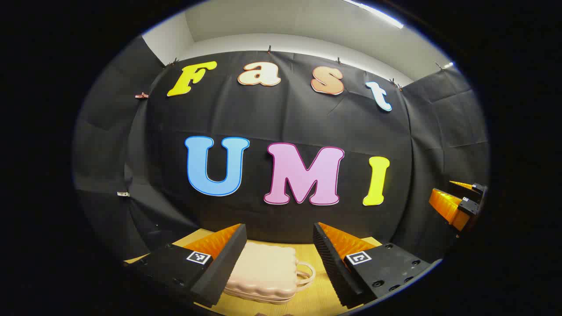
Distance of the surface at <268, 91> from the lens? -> 69.4 cm
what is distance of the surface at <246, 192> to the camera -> 68.6 cm
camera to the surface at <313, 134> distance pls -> 71.1 cm
